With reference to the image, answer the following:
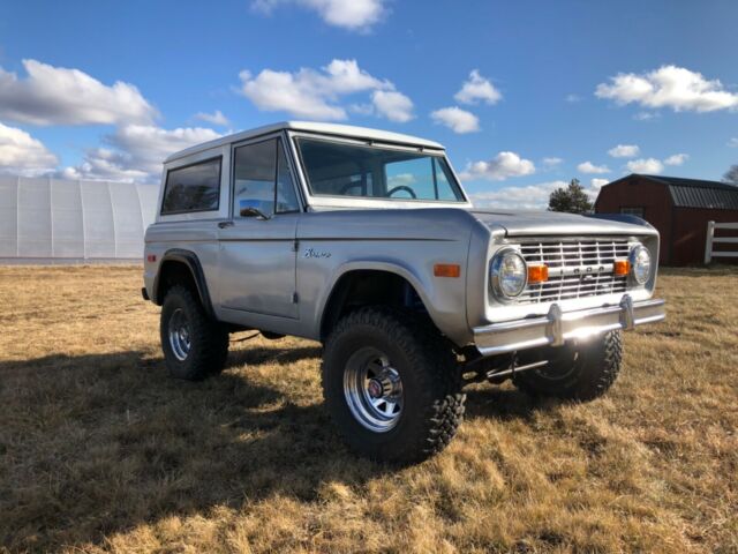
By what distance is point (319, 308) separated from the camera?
11.3ft

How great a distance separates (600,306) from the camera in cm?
326

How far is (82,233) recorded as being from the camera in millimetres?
23094

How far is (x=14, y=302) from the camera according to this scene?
1056 cm

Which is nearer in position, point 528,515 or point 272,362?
point 528,515

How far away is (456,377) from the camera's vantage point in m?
2.97

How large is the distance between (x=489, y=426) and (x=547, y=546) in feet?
4.39

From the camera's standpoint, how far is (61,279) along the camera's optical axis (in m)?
16.0

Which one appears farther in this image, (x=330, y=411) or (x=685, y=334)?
(x=685, y=334)

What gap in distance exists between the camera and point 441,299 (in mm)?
2756

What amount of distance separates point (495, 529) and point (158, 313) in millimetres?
7915

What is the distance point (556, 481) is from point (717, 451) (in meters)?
1.09

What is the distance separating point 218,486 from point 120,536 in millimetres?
567

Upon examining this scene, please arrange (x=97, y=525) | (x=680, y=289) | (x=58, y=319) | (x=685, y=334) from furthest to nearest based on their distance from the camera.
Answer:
(x=680, y=289) → (x=58, y=319) → (x=685, y=334) → (x=97, y=525)

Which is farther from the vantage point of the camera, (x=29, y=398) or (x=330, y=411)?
(x=29, y=398)

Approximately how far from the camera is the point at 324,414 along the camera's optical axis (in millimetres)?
4023

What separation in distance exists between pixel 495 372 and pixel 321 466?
3.80 feet

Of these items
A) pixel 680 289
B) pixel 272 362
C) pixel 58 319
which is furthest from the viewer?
pixel 680 289

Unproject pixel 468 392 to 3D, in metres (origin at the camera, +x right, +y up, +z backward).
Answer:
(0.81, -0.94, -4.48)

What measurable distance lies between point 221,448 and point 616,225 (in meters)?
2.79

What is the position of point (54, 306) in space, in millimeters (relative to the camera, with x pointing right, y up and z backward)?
(-5725, -536, -10094)

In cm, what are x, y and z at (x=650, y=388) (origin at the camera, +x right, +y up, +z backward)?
(226, -89, -444)

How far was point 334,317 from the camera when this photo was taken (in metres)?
3.49
